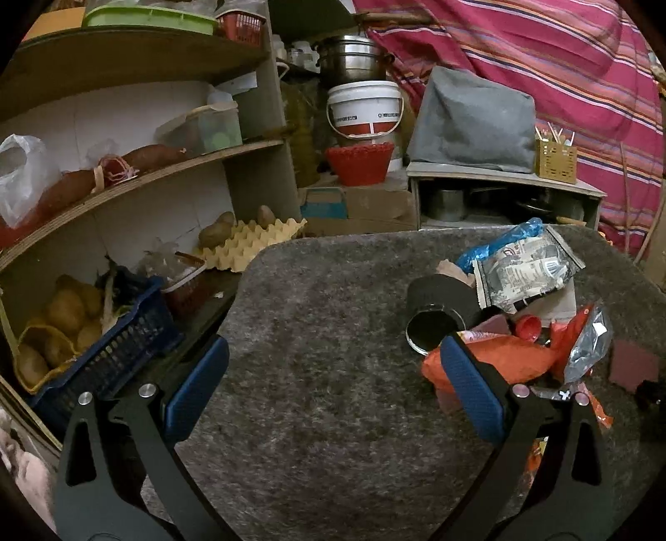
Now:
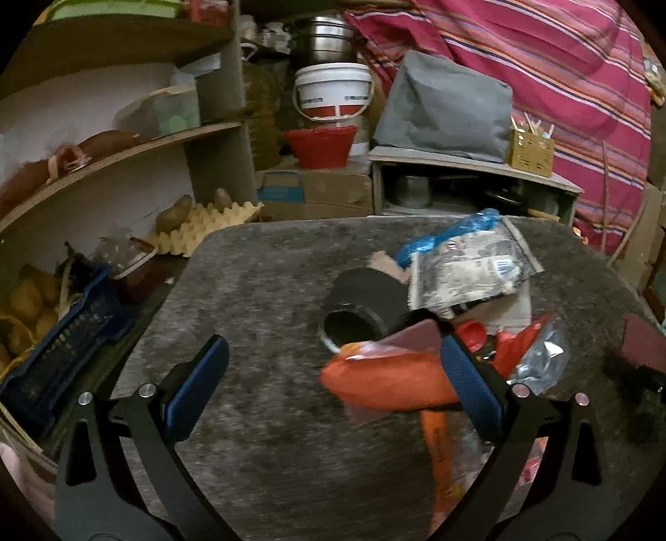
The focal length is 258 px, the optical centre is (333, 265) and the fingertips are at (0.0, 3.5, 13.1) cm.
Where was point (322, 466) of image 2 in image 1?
[420, 453]
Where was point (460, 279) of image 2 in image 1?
[520, 279]
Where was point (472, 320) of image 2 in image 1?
[529, 315]
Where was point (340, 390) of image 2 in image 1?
[439, 378]
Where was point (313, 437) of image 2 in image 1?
[408, 427]
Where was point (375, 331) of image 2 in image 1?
[460, 327]
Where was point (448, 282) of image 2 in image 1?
[510, 282]
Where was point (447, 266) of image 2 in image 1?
[507, 269]
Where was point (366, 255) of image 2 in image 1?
[427, 265]
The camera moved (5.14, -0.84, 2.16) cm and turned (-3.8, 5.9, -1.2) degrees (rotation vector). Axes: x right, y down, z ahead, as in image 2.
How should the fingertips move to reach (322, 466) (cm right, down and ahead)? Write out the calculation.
Match in image 1: (420, 453)
Lens distortion: too large to triangulate
Depth ≈ 13.3 cm
Right of the camera ≈ -0.7 cm
Down from the camera ≈ 13.4 cm
Offset = (right, down, depth) − fingertips = (-0.7, 13.4, 13.3) − (0.0, 3.5, 13.1) = (-0.7, 9.9, 0.2) cm
Between the fingers? no
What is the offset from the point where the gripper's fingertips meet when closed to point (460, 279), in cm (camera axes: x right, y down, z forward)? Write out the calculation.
Match in image 1: (520, 279)
Lens distortion: too large to triangulate
Depth ≈ 19.5 cm
Right of the camera ≈ 10.6 cm
Down from the camera ≈ 1.1 cm
Offset = (right, down, depth) − fingertips = (10.6, 1.1, 19.5) − (0.0, 3.5, 13.1) = (10.6, -2.4, 6.4) cm
Between the fingers? no
